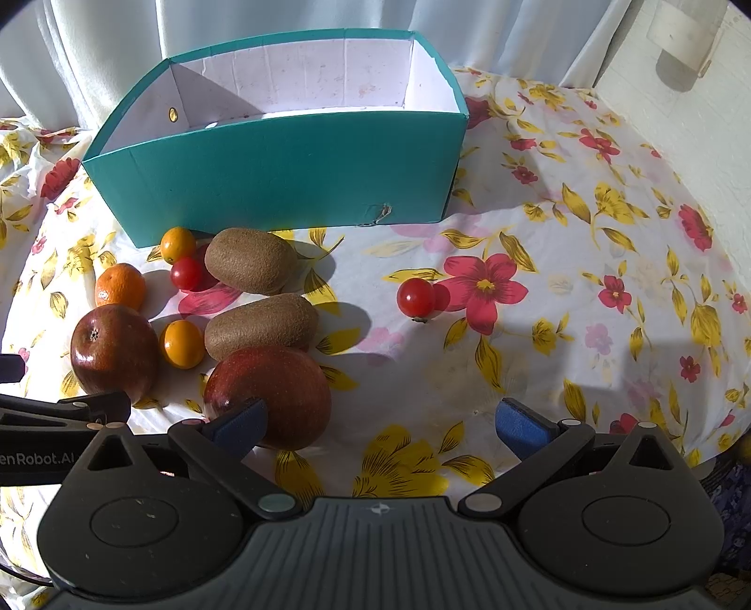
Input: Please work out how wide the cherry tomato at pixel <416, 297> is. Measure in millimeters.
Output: 27 mm
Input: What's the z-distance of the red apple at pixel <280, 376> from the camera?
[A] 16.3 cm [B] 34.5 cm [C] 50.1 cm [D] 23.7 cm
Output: [A] 16.3 cm
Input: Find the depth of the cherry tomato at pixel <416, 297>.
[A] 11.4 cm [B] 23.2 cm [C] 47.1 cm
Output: [B] 23.2 cm
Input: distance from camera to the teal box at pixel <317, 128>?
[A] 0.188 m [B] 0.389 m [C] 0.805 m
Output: [A] 0.188 m
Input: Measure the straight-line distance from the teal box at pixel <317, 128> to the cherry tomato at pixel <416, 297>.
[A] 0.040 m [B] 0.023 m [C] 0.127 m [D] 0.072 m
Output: [C] 0.127 m
